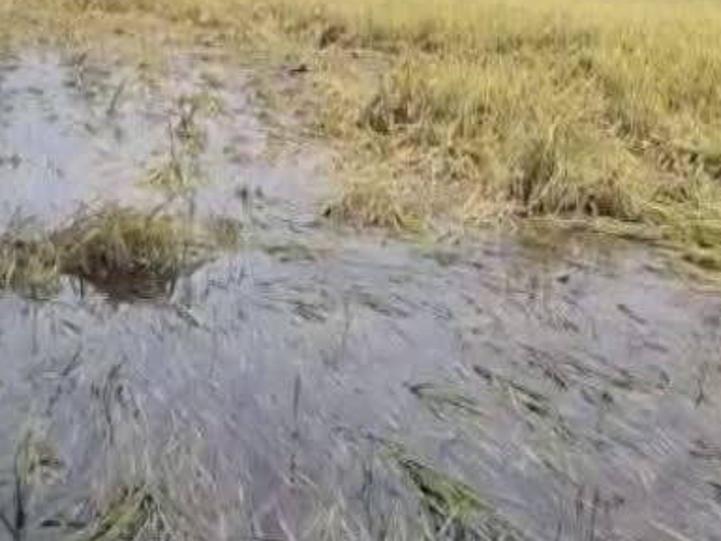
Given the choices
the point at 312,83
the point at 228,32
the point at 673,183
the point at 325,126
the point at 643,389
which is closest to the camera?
the point at 643,389

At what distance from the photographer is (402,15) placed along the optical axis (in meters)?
17.7

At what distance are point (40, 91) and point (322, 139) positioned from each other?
3.57 metres

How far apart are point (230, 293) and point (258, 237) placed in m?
1.12

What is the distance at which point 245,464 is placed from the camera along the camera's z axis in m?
3.84

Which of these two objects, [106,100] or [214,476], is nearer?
[214,476]

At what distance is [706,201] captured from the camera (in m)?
7.59

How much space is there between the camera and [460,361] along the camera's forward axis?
5039 millimetres

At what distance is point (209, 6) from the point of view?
2037 centimetres

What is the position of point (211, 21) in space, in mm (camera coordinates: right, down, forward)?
(-2396, -4007, 19111)

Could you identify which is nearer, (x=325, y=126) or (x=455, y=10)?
(x=325, y=126)

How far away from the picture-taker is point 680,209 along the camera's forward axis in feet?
24.8

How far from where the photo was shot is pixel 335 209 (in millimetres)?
7458

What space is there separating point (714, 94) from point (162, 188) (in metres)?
5.17

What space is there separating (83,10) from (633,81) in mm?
11863

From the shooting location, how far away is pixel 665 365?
16.8ft

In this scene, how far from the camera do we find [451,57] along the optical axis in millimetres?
12939

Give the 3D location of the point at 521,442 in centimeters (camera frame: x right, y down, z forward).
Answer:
(54, 58, 421)

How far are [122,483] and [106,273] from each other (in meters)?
2.50

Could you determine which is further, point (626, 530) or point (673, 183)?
point (673, 183)

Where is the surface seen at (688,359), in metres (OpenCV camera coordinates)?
(1.36, 0.37, 5.21)

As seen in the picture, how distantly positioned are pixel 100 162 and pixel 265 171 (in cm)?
121

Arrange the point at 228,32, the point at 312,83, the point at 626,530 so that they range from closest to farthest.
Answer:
the point at 626,530 → the point at 312,83 → the point at 228,32
